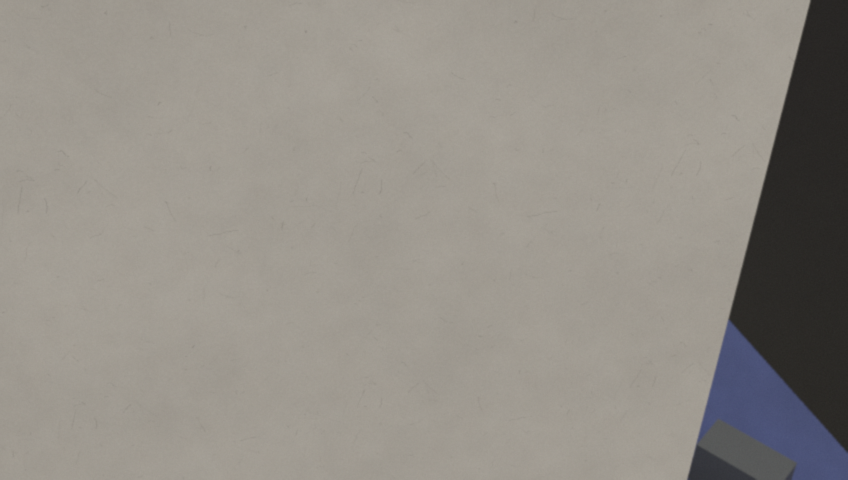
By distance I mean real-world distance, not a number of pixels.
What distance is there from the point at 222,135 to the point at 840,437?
4.239 feet

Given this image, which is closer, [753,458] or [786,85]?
[786,85]

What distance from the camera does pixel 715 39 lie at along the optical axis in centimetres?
29.6

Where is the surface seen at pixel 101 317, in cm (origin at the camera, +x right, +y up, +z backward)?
(-8.3, -2.0, -33.3)

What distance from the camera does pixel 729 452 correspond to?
0.838 metres

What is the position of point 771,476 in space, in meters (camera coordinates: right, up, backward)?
(0.222, -0.151, -0.824)

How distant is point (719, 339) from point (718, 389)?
57.9 centimetres

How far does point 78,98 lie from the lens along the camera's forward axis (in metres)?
0.287

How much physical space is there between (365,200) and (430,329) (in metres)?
0.050

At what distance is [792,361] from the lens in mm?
1502

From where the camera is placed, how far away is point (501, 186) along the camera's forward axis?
31.8cm

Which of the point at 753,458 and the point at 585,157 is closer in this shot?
the point at 585,157

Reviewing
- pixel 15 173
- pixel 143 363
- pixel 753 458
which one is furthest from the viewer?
pixel 753 458

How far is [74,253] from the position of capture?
317 mm

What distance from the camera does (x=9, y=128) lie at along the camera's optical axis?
290 mm

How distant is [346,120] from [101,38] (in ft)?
0.190

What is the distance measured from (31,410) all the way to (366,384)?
3.61 inches

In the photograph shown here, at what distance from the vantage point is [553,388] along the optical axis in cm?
37.2

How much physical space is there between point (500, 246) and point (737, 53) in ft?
0.252

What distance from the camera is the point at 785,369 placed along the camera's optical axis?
152.0 cm

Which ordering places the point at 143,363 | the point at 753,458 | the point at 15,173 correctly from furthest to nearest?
the point at 753,458
the point at 143,363
the point at 15,173

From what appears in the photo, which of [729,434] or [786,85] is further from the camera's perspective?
[729,434]

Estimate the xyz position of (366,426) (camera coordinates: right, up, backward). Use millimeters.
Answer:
(-17, -54, -374)
